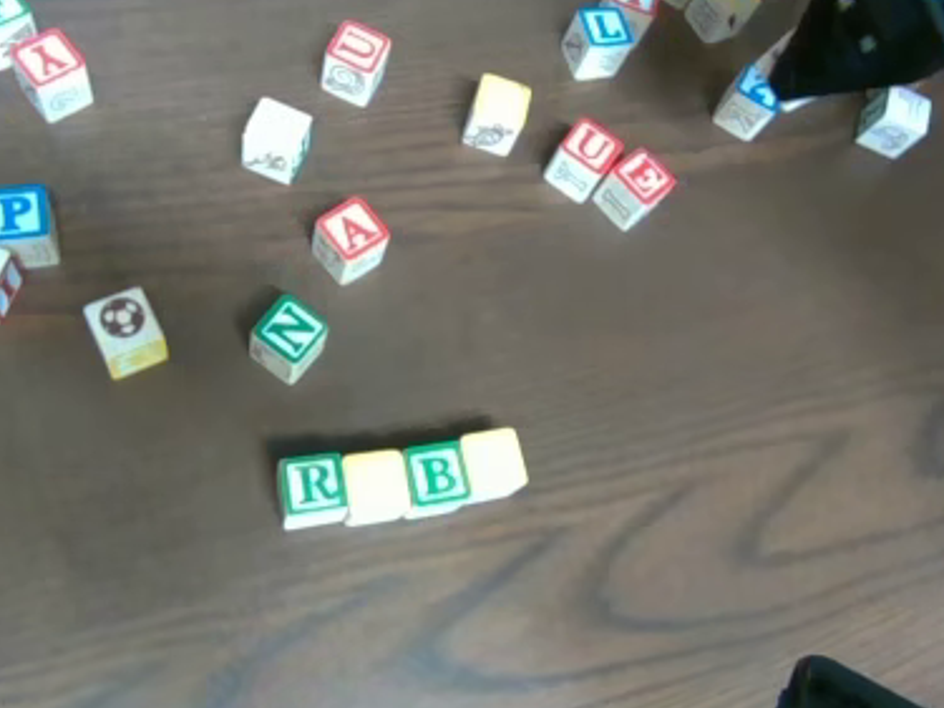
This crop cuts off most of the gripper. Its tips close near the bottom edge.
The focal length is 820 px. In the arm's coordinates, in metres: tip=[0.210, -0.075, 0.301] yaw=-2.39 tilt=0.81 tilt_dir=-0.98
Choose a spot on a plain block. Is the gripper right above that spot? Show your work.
Plain block: at (124, 326)
Spot straight below the gripper: (257, 704)
Error right in the picture ≈ -0.075 m
Error up in the picture ≈ 0.174 m
Picture right, in the arm's axes = (cos(yaw), sin(yaw)) = (cos(-2.39), sin(-2.39)) = (-0.731, -0.683)
Picture up, in the arm's axes = (-sin(yaw), cos(yaw)) = (0.683, -0.731)
Move = error right × picture right + error up × picture up = -0.075 × (-0.731, -0.683) + 0.174 × (0.683, -0.731) = (0.174, -0.076) m
Target = tip + move = (0.210, -0.075) + (0.174, -0.076) = (0.384, -0.151) m
Length of the move = √(0.174² + (-0.076)²) = 0.190 m
Lined up (within 0.02 m)? 0.190 ≥ 0.02, so no
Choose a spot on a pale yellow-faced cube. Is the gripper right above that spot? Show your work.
Pale yellow-faced cube: at (376, 469)
Spot straight below the gripper: (257, 704)
Error right in the picture ≈ 0.050 m
Error up in the picture ≈ 0.108 m
Picture right, in the arm's axes = (cos(yaw), sin(yaw)) = (cos(-2.39), sin(-2.39)) = (-0.731, -0.683)
Picture up, in the arm's axes = (-sin(yaw), cos(yaw)) = (0.683, -0.731)
Move = error right × picture right + error up × picture up = 0.050 × (-0.731, -0.683) + 0.108 × (0.683, -0.731) = (0.037, -0.113) m
Target = tip + move = (0.210, -0.075) + (0.037, -0.113) = (0.247, -0.188) m
Length of the move = √(0.037² + (-0.113)²) = 0.119 m
Lined up (within 0.02 m)? 0.119 ≥ 0.02, so no
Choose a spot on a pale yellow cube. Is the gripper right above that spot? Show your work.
Pale yellow cube: at (494, 454)
Spot straight below the gripper: (257, 704)
Error right in the picture ≈ 0.110 m
Error up in the picture ≈ 0.119 m
Picture right, in the arm's axes = (cos(yaw), sin(yaw)) = (cos(-2.39), sin(-2.39)) = (-0.731, -0.683)
Picture up, in the arm's axes = (-sin(yaw), cos(yaw)) = (0.683, -0.731)
Move = error right × picture right + error up × picture up = 0.110 × (-0.731, -0.683) + 0.119 × (0.683, -0.731) = (0.001, -0.162) m
Target = tip + move = (0.210, -0.075) + (0.001, -0.162) = (0.211, -0.237) m
Length of the move = √(0.001² + (-0.162)²) = 0.162 m
Lined up (within 0.02 m)? 0.162 ≥ 0.02, so no
